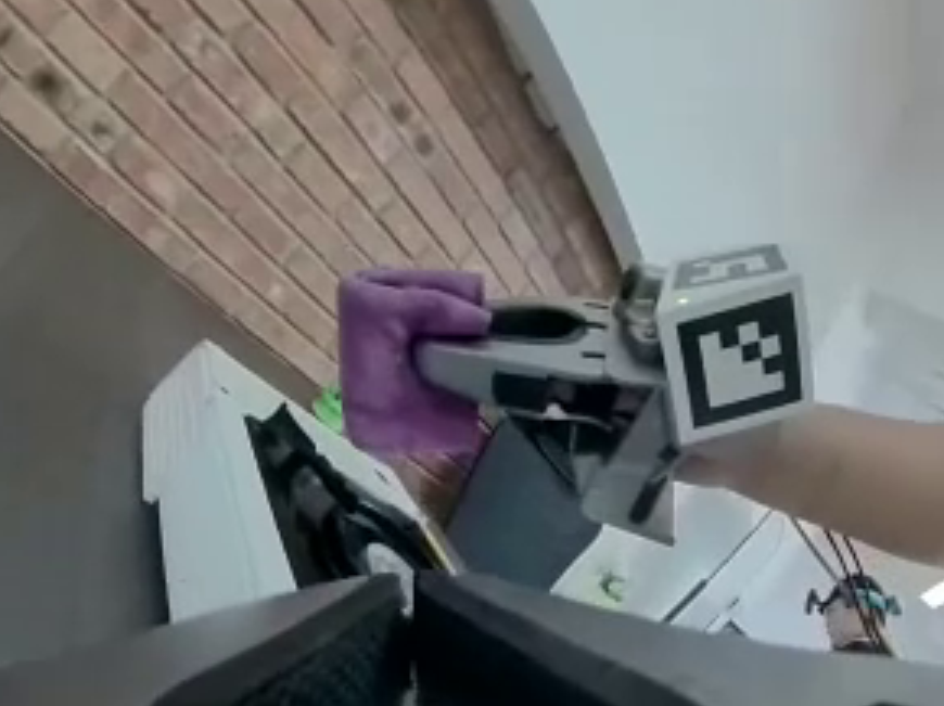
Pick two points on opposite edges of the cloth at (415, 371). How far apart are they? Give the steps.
Real size ~ 10.7 cm
Opposite edges: (415, 271), (415, 463)
Size in the image = 463 - 271 = 192 px
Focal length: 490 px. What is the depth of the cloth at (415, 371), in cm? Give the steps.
Depth = focal length * real size / size in the image = 490 * 10.7 / 192 = 27.3 cm
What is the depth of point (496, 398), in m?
0.243
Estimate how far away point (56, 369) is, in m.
0.312
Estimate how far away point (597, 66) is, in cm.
72.8
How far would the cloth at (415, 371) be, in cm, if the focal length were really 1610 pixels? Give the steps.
Depth = focal length * real size / size in the image = 1610 * 10.7 / 192 = 89.7 cm
